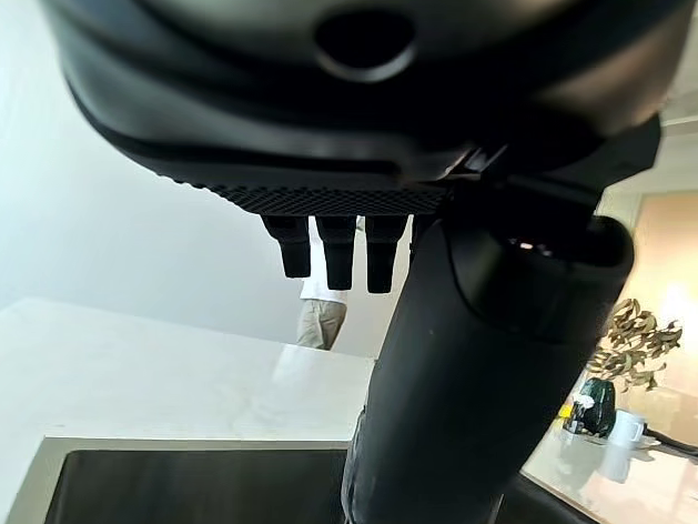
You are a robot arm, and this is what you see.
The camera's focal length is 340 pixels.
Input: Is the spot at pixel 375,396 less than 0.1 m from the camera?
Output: Yes.
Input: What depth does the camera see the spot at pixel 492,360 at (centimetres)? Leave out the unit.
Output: 5.4
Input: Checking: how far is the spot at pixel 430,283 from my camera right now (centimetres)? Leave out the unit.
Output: 5.8
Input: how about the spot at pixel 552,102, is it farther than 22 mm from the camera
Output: Yes.
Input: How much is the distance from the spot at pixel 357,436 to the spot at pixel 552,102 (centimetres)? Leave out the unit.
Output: 7.9
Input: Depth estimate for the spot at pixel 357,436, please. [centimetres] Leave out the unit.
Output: 8.2
